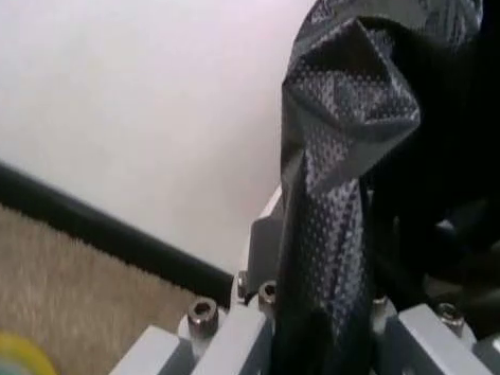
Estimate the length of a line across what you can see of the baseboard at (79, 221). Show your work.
Real size: about 4.1 cm
Edge pixels: (73, 235), (87, 206)
Size in pixels = sqrt((87 - 73)^2 + (235 - 206)^2) = 32 px
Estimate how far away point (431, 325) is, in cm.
8.1
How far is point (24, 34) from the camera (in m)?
0.309
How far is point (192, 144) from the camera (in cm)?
38.1
